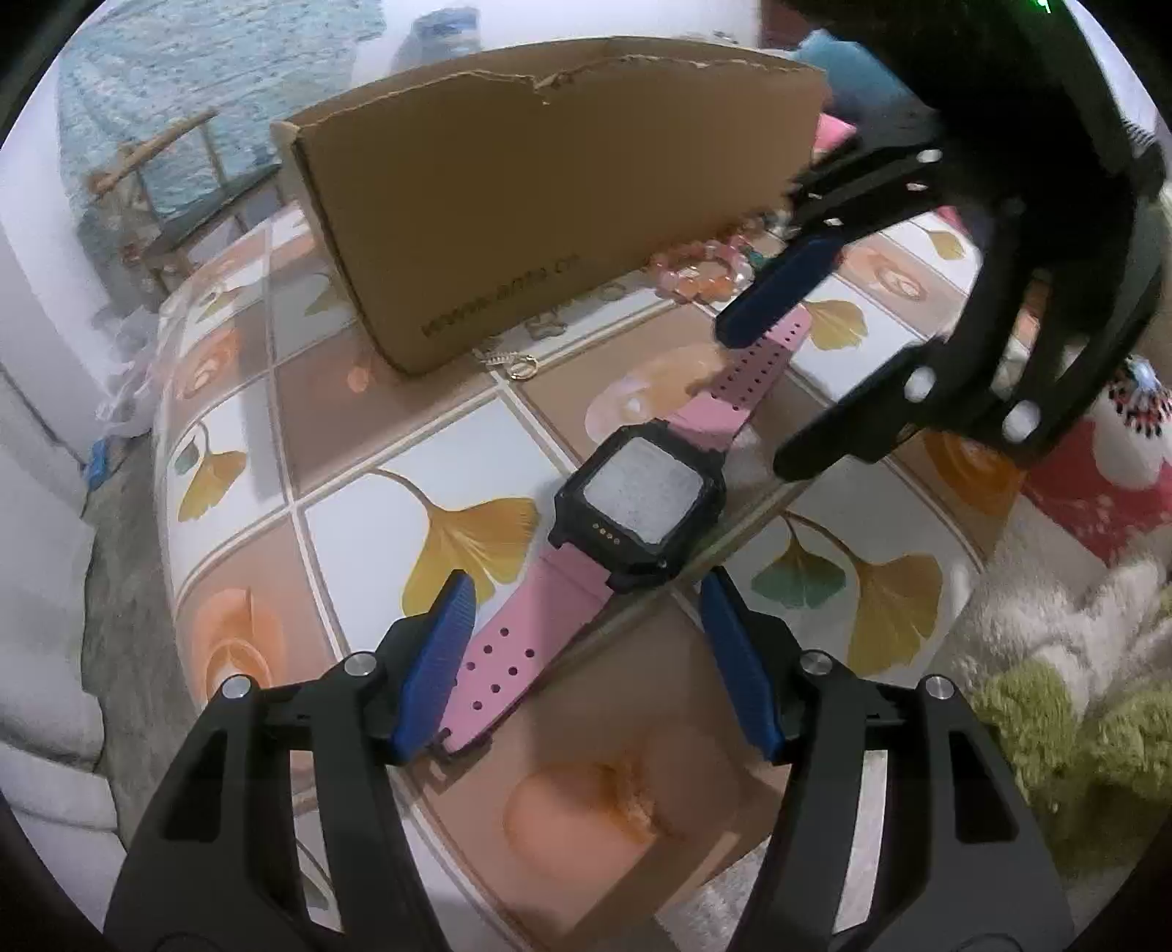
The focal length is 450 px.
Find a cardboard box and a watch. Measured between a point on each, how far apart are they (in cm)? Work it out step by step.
Cardboard box: at (469, 193), depth ~ 14.0 cm
Watch: at (632, 513), depth ~ 12.9 cm
Gap in the image plane ~ 12.8 cm
Depth gap = 14.0 - 12.9 = 1.1 cm
Total distance = sqrt(gap in the image plane**2 + depth gap**2) = sqrt(12.8**2 + 1.1**2) = 12.8 cm
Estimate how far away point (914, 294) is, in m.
0.214
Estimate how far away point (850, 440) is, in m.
0.094
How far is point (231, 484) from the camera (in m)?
0.157
